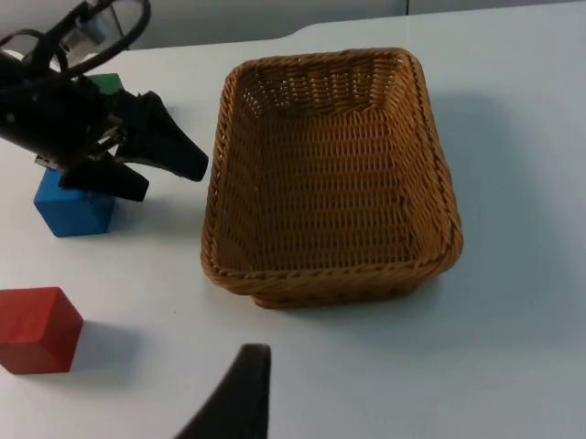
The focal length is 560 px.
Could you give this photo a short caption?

Empty basket and colored blocks

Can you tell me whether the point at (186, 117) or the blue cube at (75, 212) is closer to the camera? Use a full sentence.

Of the point at (186, 117) and the blue cube at (75, 212), nearest the camera position is the blue cube at (75, 212).

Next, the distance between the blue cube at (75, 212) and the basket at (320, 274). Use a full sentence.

Going straight from the blue cube at (75, 212) to the basket at (320, 274) covers 25.3cm.

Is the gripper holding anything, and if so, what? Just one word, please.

Nothing

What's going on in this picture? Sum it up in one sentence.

A black robotic gripper reaches in from the left over a pale tabletop with an empty brown wicker basket and red, blue and green blocks.

